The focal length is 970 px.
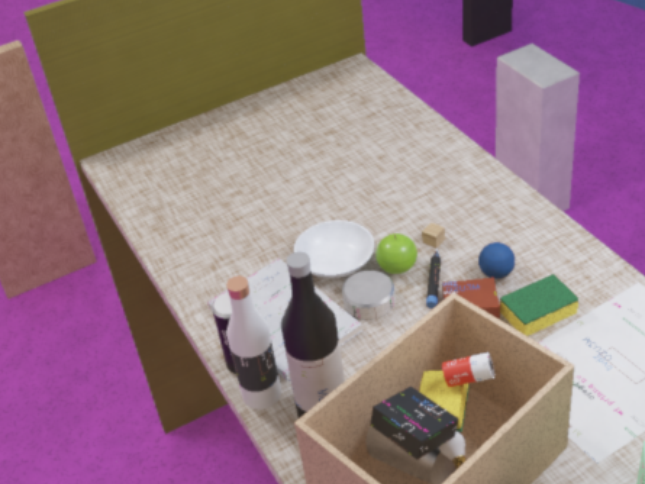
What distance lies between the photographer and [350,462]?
1.149 m

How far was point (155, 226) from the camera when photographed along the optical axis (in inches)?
70.45

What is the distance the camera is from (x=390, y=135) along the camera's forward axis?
6.330ft

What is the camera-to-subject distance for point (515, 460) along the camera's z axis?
3.999ft

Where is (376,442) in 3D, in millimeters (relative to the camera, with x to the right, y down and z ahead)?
(71, 267, 1295)

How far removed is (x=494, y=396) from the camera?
138.9 cm

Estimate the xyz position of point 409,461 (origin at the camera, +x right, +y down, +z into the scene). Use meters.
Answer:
(0.113, 0.284, 1.262)

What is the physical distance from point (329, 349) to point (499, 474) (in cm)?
27.1

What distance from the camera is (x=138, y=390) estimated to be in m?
2.690

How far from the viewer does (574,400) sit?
1393mm

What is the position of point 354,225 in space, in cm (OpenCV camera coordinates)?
(5.6, -2.9, 168.3)

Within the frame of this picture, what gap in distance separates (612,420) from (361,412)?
14.22 inches

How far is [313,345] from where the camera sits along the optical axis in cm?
128.1

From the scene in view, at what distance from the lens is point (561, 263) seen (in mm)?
1606
